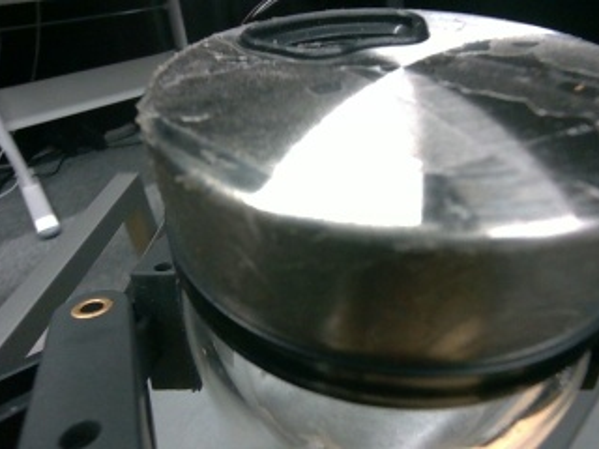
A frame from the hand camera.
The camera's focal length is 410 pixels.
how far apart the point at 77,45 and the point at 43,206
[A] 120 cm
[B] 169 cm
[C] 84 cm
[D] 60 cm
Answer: [C] 84 cm
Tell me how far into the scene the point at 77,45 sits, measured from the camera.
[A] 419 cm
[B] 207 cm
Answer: [B] 207 cm
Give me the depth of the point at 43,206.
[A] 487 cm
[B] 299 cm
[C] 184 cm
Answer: [C] 184 cm
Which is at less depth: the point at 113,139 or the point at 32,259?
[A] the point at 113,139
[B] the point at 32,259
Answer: [B] the point at 32,259
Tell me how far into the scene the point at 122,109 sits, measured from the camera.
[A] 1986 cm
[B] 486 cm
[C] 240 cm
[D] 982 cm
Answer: [C] 240 cm
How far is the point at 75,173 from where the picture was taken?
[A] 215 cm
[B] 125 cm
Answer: [A] 215 cm
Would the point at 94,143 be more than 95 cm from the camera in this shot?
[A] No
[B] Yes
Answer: [B] Yes
